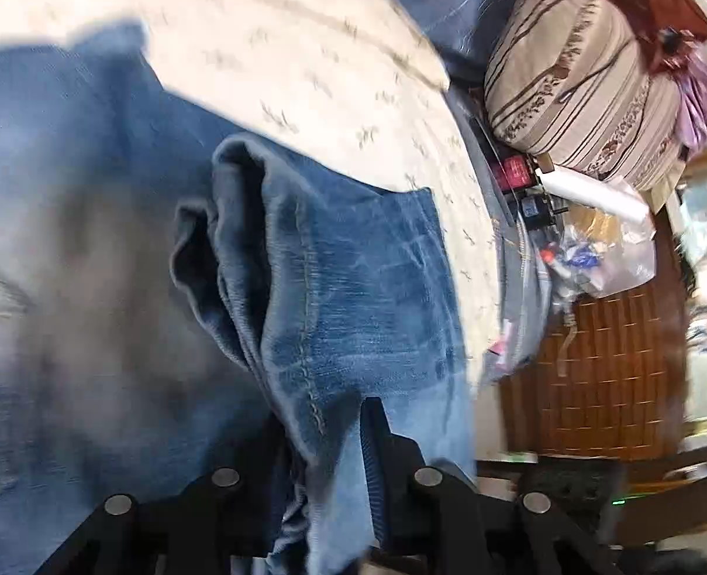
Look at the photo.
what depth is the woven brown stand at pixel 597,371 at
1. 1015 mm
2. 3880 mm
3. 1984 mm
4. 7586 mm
1
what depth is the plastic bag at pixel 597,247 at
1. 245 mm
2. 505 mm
2
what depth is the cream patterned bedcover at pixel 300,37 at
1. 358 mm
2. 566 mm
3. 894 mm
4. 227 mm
4
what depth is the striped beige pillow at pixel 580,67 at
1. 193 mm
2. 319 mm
2
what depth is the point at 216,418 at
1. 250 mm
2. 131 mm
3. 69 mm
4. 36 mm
2
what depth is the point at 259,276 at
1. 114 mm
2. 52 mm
1
